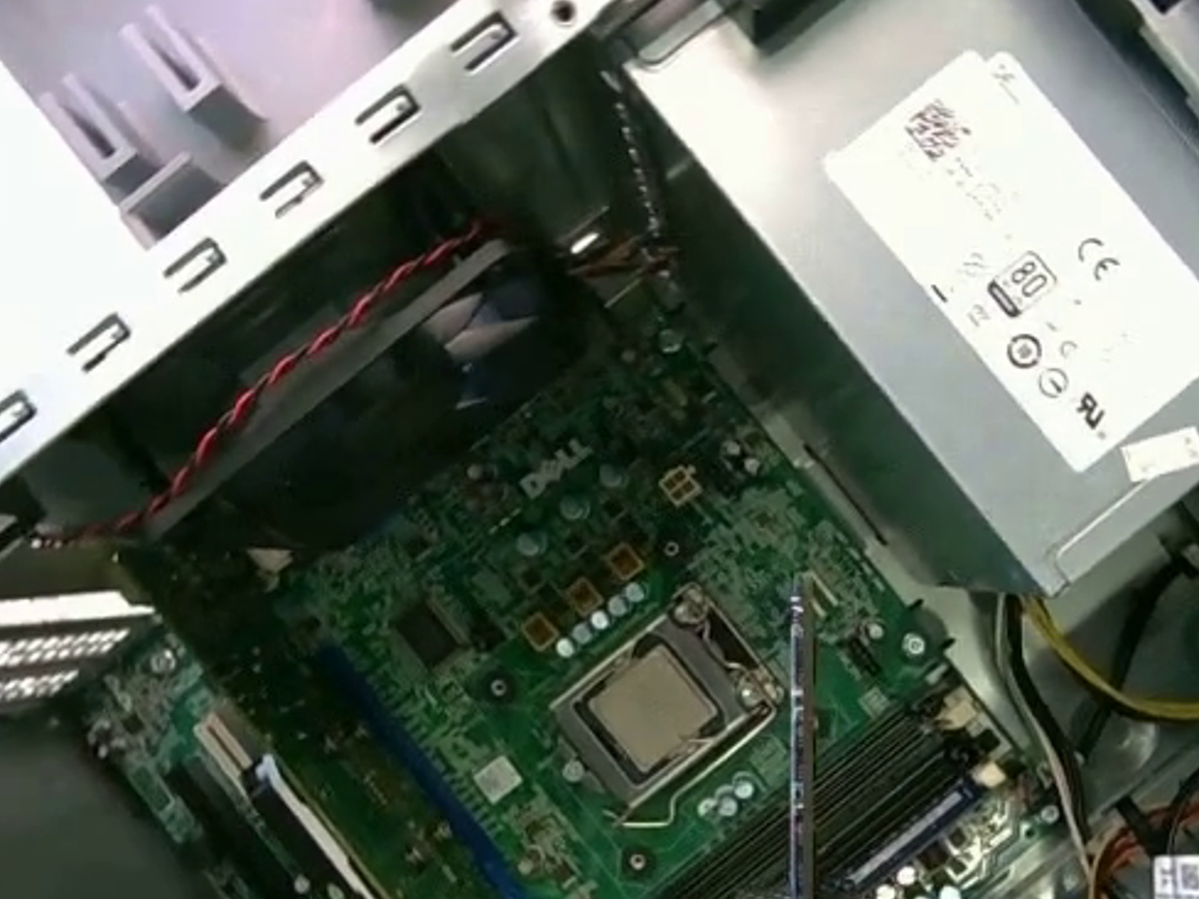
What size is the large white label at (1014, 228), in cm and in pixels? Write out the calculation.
Real span ≈ 7.7 cm
Edges: (908, 99), (1161, 406)
Span in pixels = √((1161 - 908)² + (406 - 99)²) = 398 px
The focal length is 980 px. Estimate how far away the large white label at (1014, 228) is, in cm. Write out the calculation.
Depth = focal length · real span / span in pixels = 980 · 7.7 / 398 = 19.0 cm
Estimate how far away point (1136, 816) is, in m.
0.300
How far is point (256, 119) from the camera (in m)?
0.337
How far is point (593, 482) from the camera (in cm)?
33.0
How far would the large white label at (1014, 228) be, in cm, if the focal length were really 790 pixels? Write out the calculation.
Depth = focal length · real span / span in pixels = 790 · 7.7 / 398 = 15.3 cm
